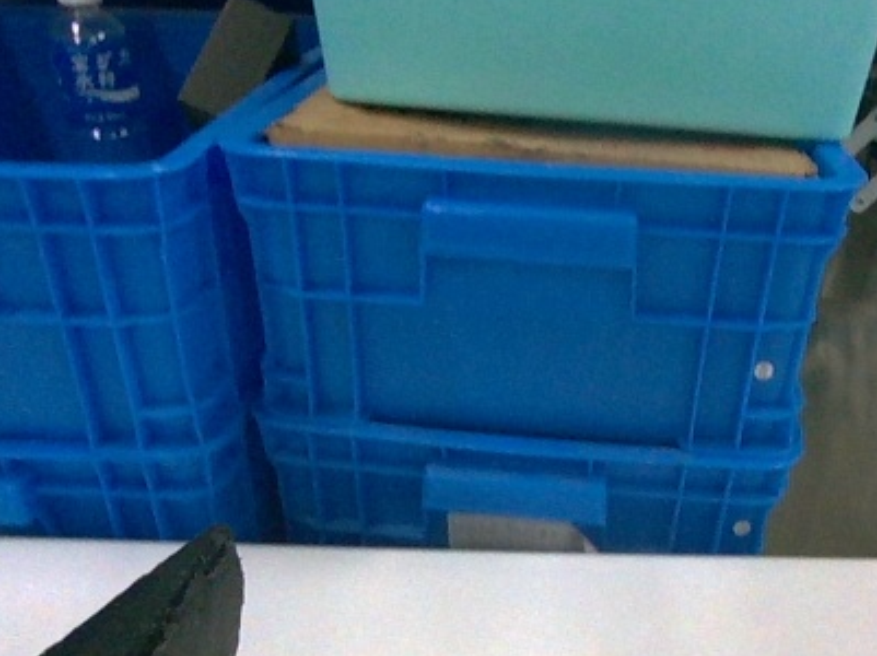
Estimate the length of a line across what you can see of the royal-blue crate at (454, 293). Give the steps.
True span: about 28.7 cm
Opposite edges: (259, 291), (817, 297)
Span in pixels = sqrt((817 - 259)^2 + (297 - 291)^2) = 558 px
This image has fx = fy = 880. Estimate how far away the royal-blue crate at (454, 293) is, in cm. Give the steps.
Distance from the camera = focal length * true span / span in pixels = 880 * 28.7 / 558 = 45.3 cm
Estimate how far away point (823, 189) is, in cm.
40.6
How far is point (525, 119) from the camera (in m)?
0.502
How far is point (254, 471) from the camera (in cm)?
51.7
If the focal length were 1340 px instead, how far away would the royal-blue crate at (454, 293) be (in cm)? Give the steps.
Distance from the camera = focal length * true span / span in pixels = 1340 * 28.7 / 558 = 68.9 cm
